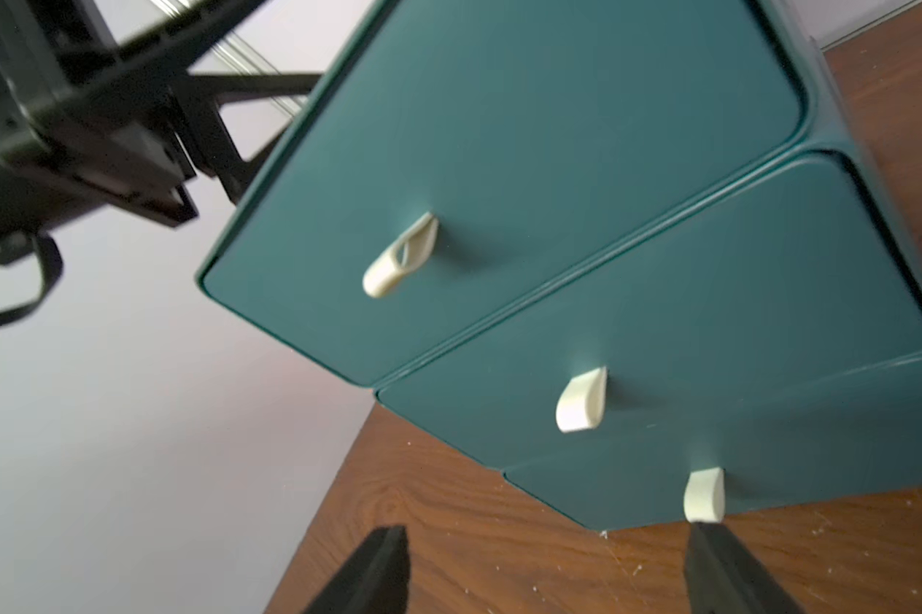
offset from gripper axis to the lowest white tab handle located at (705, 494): Right 0.065 m, down 0.065 m.
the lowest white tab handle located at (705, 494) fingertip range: 0.117 m.
